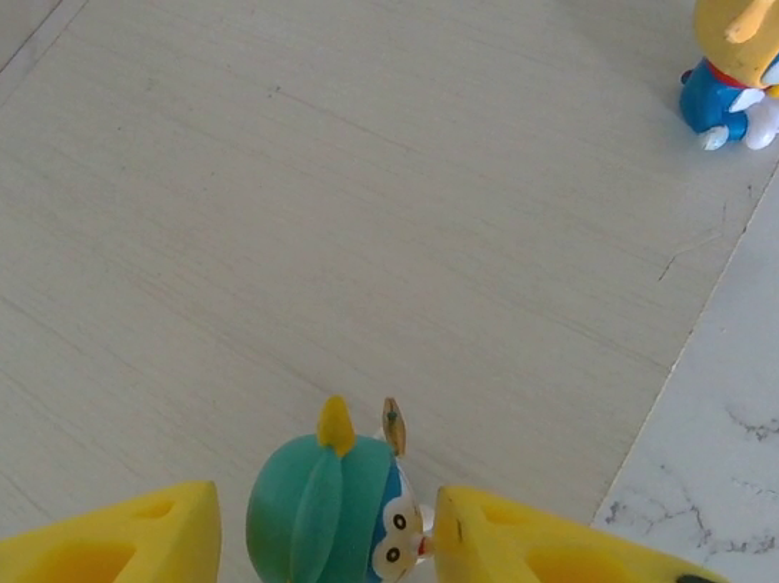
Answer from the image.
**To widen the gap between the orange toy at (731,65) and the teal toy at (329,532) by moving only the orange toy at (731,65), should it be shoved right or left in the image?
A) right B) left**
A

**To close the gap between the teal toy at (329,532) and the orange toy at (731,65) by moving only the orange toy at (731,65), which way should the arm slide it in the image, left or right?
A) right B) left**
B

